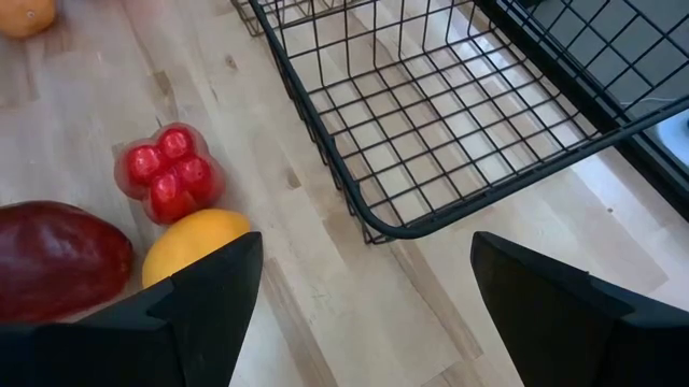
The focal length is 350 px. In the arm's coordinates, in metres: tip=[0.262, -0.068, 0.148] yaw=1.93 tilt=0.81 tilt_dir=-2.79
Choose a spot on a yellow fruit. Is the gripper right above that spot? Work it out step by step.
Yellow fruit: pixel (211, 227)
Where the gripper would land: (357, 313)
Error right in the picture ≈ -0.095 m
Error up in the picture ≈ 0.045 m
Picture right, in the arm's axes = (cos(yaw), sin(yaw)) = (cos(1.93), sin(1.93)) = (-0.352, 0.936)
Picture up, in the arm's axes = (-sin(yaw), cos(yaw)) = (-0.936, -0.352)
Move = error right × picture right + error up × picture up = -0.095 × (-0.352, 0.936) + 0.045 × (-0.936, -0.352) = (-0.009, -0.105) m
Goal = tip + move = (0.262, -0.068) + (-0.009, -0.105) = (0.253, -0.173) m
Length of the move = √((-0.009)² + (-0.105)²) = 0.105 m
Lined up (within 0.02 m)? 0.105 ≥ 0.02, so no
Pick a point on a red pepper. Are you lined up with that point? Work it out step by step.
Red pepper: pixel (168, 171)
Where the gripper would land: (357, 313)
Error right in the picture ≈ -0.120 m
Error up in the picture ≈ 0.075 m
Picture right, in the arm's axes = (cos(yaw), sin(yaw)) = (cos(1.93), sin(1.93)) = (-0.352, 0.936)
Picture up, in the arm's axes = (-sin(yaw), cos(yaw)) = (-0.936, -0.352)
Move = error right × picture right + error up × picture up = -0.120 × (-0.352, 0.936) + 0.075 × (-0.936, -0.352) = (-0.028, -0.139) m
Goal = tip + move = (0.262, -0.068) + (-0.028, -0.139) = (0.234, -0.207) m
Length of the move = √((-0.028)² + (-0.139)²) = 0.142 m
Lined up (within 0.02 m)? 0.142 ≥ 0.02, so no
